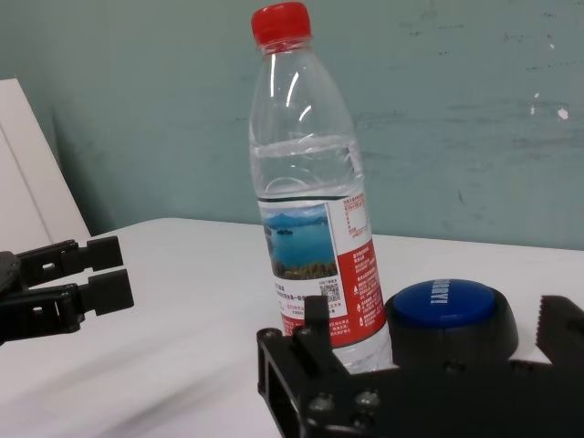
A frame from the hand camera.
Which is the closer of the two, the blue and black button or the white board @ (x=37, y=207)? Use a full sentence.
Comparing the blue and black button with the white board @ (x=37, y=207), the nearer to the camera is the blue and black button.
